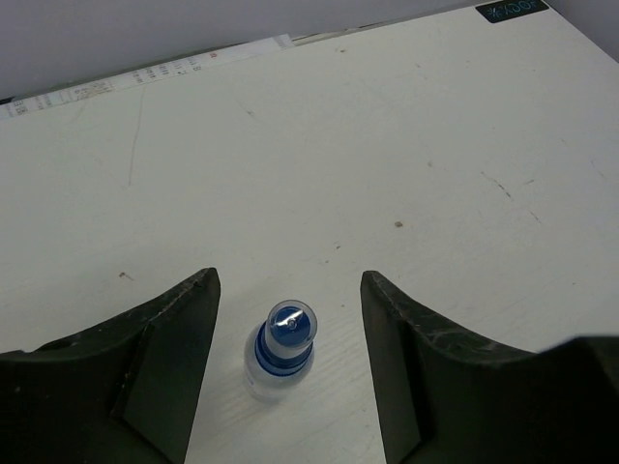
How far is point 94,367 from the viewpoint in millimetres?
65

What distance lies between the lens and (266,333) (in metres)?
0.136

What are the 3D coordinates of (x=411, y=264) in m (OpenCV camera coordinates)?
(0.083, 0.022, 0.289)

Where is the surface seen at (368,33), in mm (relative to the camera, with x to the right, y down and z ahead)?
(73, -222, 414)

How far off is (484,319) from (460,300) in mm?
21

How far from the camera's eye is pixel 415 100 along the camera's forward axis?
0.374m

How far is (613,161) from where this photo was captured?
373 millimetres

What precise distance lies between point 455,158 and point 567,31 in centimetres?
29.4

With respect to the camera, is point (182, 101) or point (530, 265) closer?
point (530, 265)

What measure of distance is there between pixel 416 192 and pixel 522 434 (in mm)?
289

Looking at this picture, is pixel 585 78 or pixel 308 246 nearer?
pixel 308 246

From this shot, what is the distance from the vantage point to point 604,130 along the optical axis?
393 millimetres

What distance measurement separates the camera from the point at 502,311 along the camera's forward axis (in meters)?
0.281

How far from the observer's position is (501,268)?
0.299 m

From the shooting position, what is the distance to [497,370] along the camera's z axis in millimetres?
46

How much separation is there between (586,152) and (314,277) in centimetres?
31.3

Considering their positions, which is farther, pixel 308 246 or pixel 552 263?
pixel 552 263
